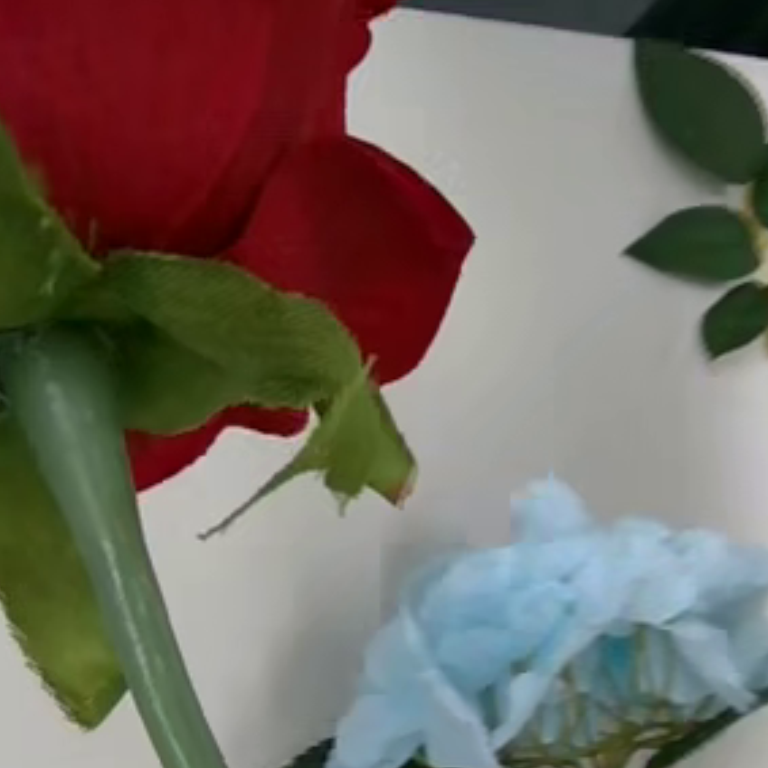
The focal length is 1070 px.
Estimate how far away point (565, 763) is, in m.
0.356
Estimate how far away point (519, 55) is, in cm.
42.1
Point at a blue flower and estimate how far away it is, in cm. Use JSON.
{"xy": [565, 636], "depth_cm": 30.3}
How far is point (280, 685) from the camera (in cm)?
36.4
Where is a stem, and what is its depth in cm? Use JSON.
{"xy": [71, 413], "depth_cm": 8.1}
